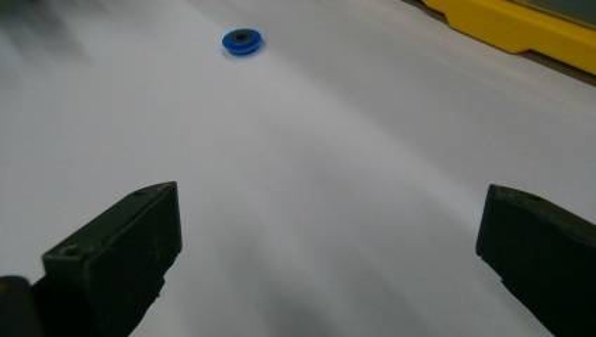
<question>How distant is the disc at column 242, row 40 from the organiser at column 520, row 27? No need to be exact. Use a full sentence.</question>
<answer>A straight line from the organiser to the disc would be 192 millimetres long.</answer>
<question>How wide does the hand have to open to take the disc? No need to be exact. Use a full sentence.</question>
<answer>The real-world width of the disc is close to 29 millimetres.</answer>
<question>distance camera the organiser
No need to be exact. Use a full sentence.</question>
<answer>The range from the camera to the organiser is 200 millimetres.</answer>
